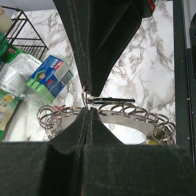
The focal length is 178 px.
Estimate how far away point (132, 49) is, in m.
0.573
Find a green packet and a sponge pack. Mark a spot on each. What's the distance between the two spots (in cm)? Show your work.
Green packet: pixel (0, 97), depth ~ 47.0 cm
Sponge pack: pixel (50, 75), depth ~ 49.2 cm
Offset in the image plane ~ 14.3 cm
Depth offset = 49.2 - 47.0 = 2.2 cm
Total distance = sqrt(offset in the image plane**2 + depth offset**2) = sqrt(14.3**2 + 2.2**2) = 14.5 cm
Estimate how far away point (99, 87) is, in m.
0.151
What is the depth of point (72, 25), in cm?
13.2
